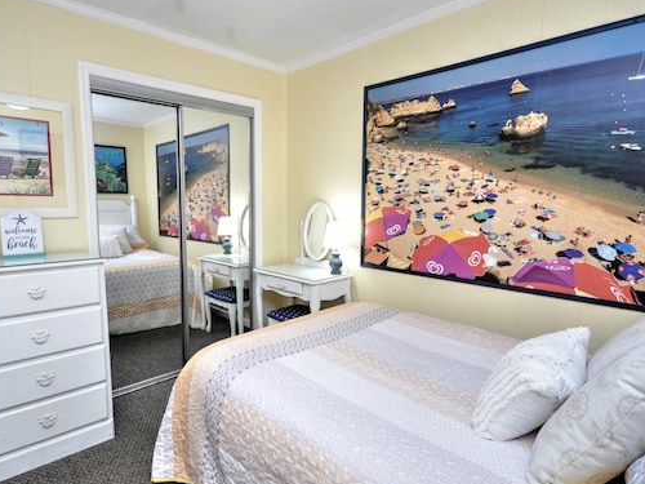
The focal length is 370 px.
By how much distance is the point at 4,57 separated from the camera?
1.95m

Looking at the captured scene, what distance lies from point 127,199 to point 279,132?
151 centimetres

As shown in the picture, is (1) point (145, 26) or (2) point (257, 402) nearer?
(2) point (257, 402)

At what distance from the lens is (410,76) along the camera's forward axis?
2568 mm

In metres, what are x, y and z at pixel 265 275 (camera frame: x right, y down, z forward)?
(-0.49, 0.29, 3.11)

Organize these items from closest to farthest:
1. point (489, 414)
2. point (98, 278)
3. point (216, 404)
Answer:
1. point (489, 414)
2. point (216, 404)
3. point (98, 278)

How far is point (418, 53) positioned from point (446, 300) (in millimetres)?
1642

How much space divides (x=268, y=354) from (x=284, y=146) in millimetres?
2307

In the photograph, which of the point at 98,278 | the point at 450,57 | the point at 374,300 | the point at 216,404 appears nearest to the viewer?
the point at 216,404

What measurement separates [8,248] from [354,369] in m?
2.01

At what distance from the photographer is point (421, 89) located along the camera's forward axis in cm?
253

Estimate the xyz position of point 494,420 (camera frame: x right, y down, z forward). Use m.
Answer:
(0.52, 0.54, 1.16)

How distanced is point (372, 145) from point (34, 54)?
86.5 inches

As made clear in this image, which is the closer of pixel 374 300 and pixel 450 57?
pixel 450 57

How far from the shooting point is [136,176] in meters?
2.59

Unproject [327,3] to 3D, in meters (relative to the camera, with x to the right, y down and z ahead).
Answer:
(0.02, -1.47, 2.32)

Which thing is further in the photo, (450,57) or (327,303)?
(327,303)

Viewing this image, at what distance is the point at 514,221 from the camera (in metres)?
2.19

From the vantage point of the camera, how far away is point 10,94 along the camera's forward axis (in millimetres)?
1971

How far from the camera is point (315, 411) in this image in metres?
1.25

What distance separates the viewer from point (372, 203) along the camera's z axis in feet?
9.29

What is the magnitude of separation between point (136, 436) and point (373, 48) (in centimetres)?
302

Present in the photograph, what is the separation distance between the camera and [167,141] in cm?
273
